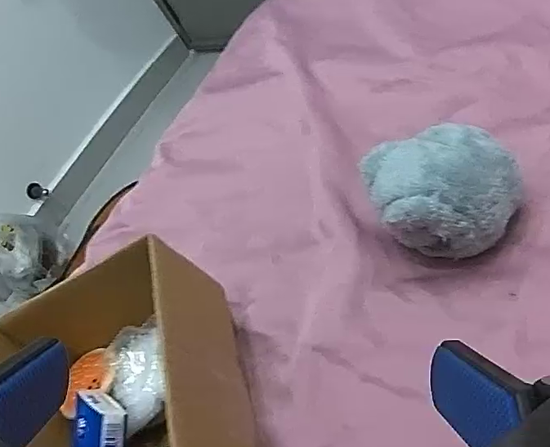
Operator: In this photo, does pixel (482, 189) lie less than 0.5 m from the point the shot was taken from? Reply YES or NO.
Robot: YES
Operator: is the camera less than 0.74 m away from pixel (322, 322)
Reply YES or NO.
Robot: YES
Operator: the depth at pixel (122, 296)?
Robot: approx. 0.390 m
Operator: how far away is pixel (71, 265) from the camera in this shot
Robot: approx. 1.333 m
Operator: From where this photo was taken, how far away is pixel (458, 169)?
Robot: approx. 0.320 m
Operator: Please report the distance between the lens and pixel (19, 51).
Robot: approx. 1.342 m
